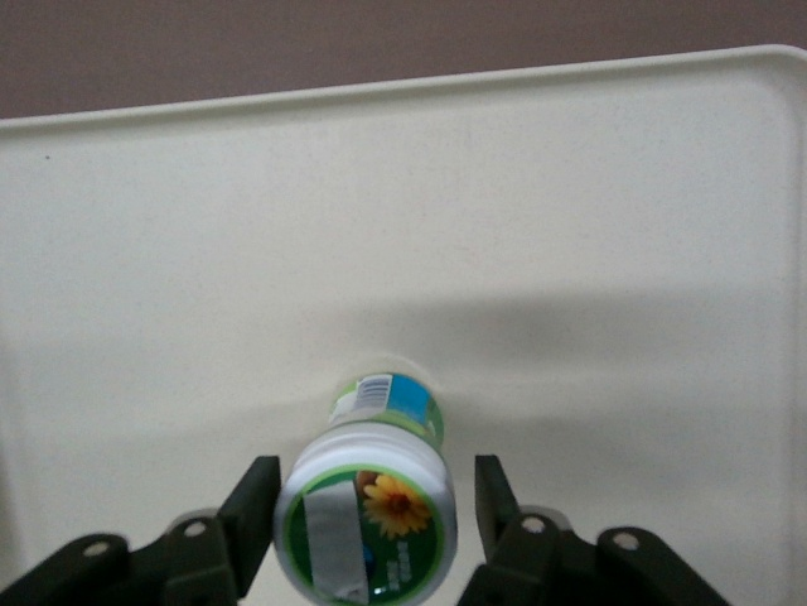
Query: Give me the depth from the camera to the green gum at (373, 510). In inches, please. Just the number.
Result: 5.4
